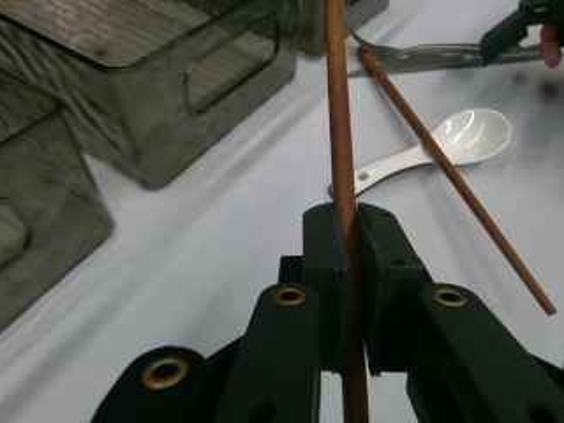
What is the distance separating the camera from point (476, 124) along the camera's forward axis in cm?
25.3

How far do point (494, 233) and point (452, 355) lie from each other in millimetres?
167

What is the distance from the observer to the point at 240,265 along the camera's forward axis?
196 mm

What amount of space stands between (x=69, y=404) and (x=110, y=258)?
0.065 m

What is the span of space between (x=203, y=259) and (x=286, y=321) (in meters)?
0.139

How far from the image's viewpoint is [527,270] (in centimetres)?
19.0

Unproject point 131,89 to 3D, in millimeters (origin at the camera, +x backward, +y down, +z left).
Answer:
(-168, -52, 64)

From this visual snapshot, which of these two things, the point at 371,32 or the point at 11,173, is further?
the point at 371,32

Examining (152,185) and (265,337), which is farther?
(152,185)

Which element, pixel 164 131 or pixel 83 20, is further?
pixel 83 20

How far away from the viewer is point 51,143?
0.480 ft

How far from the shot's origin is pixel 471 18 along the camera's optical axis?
0.377 m

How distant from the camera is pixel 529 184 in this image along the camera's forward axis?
24.3 centimetres

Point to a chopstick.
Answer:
(341,113)

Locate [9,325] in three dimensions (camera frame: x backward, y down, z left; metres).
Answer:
(-0.172, 0.049, 0.116)

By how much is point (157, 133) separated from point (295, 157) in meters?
0.085

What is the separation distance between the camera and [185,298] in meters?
0.184

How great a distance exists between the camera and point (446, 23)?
0.366 meters
